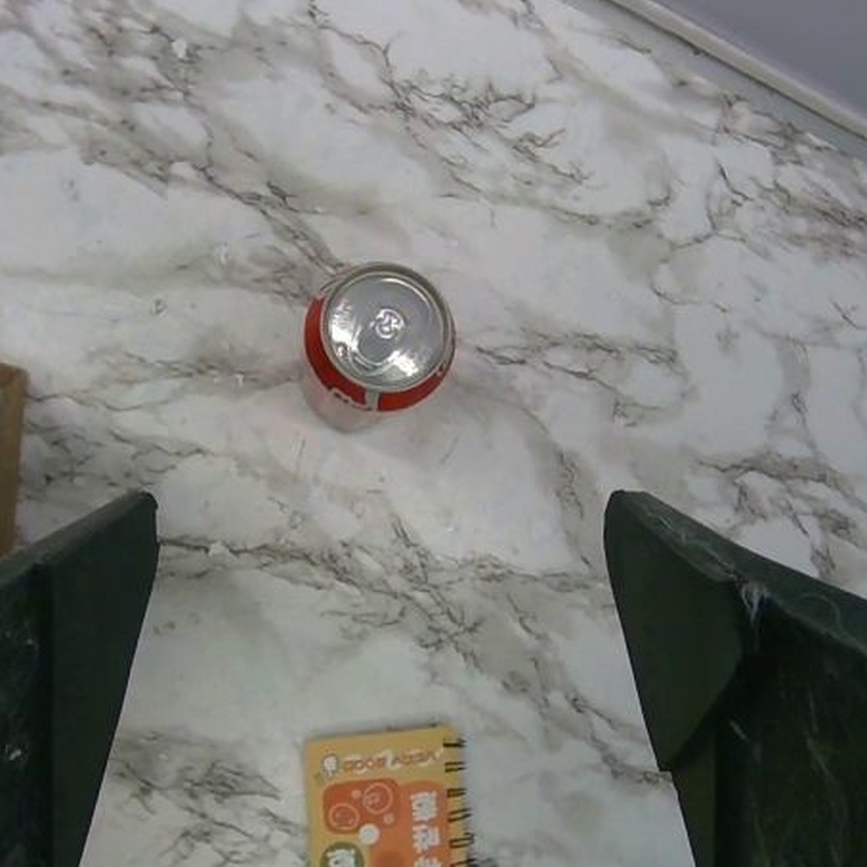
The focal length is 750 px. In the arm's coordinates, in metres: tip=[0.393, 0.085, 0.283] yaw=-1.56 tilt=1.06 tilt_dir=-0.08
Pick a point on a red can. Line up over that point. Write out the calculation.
Red can: at (380, 327)
Spot straight below the gripper: (310, 529)
Error right in the image ≈ 0.021 m
Error up in the image ≈ 0.079 m
Image right, in the arm's axes = (cos(yaw), sin(yaw)) = (cos(-1.56), sin(-1.56)) = (0.011, -1.000)
Image up, in the arm's axes = (-sin(yaw), cos(yaw)) = (1.000, 0.011)
Move = error right × image right + error up × image up = 0.021 × (0.011, -1.000) + 0.079 × (1.000, 0.011) = (0.079, -0.020) m
New position = tip + move = (0.393, 0.085) + (0.079, -0.020) = (0.472, 0.065) m
Distance to move = √(0.079² + (-0.020)²) = 0.081 m
Lined up to begin with (within 0.02 m)? 0.081 ≥ 0.02, so no
